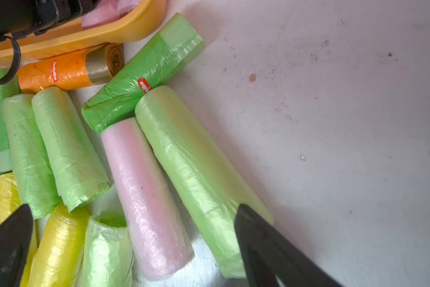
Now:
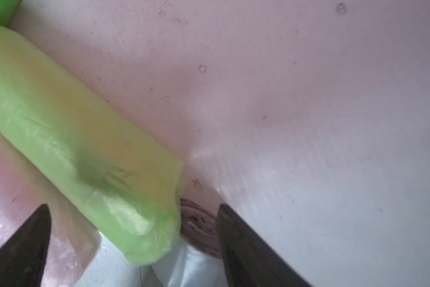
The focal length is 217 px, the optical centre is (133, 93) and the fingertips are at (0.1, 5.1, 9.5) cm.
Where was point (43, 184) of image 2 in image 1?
[168, 193]
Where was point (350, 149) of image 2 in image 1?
out of view
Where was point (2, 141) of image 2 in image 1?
[151, 157]
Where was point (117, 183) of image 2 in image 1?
[229, 211]
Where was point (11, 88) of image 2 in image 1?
[174, 130]
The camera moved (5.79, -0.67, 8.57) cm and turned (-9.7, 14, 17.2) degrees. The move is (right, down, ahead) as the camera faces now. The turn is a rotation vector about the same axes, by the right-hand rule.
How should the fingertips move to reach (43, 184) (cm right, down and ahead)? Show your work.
Match in image 1: (168, 193)
Lens distortion: small
Without the rotation = (168, 193) rotated by (9.7, -14, -17.2) degrees = (135, 144)
Shift in x = 135 − 43 = 92 px
Pixels from centre = 135 − 133 = 2 px
Depth = (focal length × move right − pixels from centre × move ahead) ÷ shift = (217 × 5.79 − 2 × 8.57) ÷ 92 = (1256.43 − 17.14) ÷ 92 = 1239.29 ÷ 92 = 13.5 cm
Right of the camera ≈ -5.6 cm
Down from the camera ≈ 5.3 cm
From the fingertips = (right, down, depth) − fingertips = (-5.6, 5.3, 13.5) − (0.1, 5.1, 9.5) = (-5.7, 0.2, 4.0) cm
If I closed now, would that point be between the fingertips? no
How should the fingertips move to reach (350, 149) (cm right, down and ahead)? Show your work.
Match in image 1: out of view, so can't triangulate
Depth ≈ 12.4 cm
Right of the camera ≈ 12.5 cm
Down from the camera ≈ 3.0 cm
From the fingertips = (right, down, depth) − fingertips = (12.5, 3.0, 12.4) − (0.1, 5.1, 9.5) = (12.4, -2.1, 2.9) cm
If I closed now, would that point be between the fingertips? no
